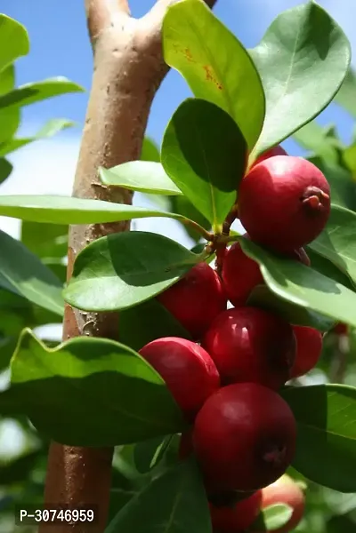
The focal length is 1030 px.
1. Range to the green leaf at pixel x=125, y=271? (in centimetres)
about 29.1 centimetres
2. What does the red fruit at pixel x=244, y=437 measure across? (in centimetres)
about 2.8 centimetres
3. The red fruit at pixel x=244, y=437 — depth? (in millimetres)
about 277 millimetres
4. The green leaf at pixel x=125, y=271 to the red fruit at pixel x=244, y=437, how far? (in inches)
about 2.3 inches
